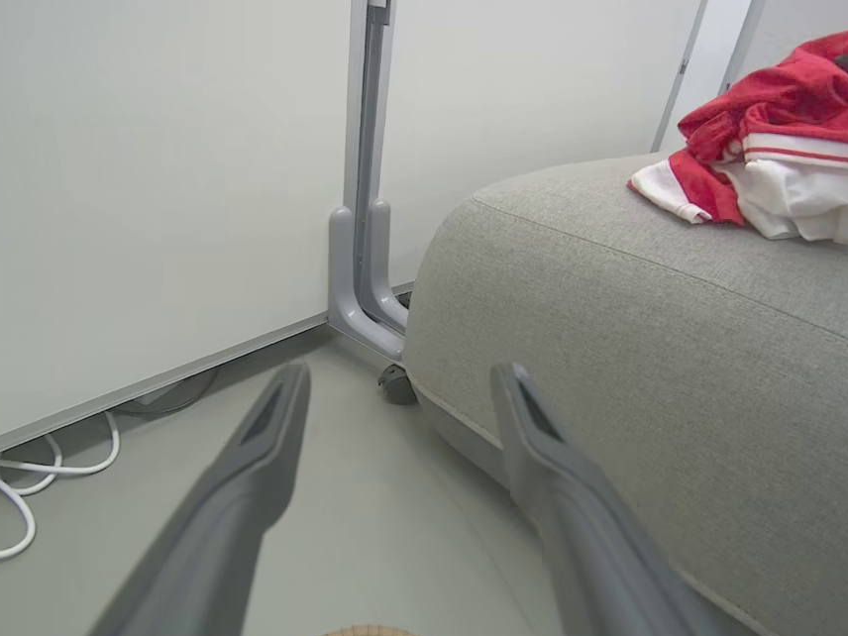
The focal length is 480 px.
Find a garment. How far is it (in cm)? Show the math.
Pixel: (813, 161)
Opposite edges: (766, 68), (818, 239)
Size in pixels = √((818 − 766)² + (239 − 68)²) = 179 px
Physical size ≈ 13.1 cm
Distance = focal length × physical size / size in pixels = 480 × 13.1 / 179 = 35.1 cm
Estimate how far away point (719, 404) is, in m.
0.324
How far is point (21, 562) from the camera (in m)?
0.451
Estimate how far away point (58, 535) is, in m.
0.480
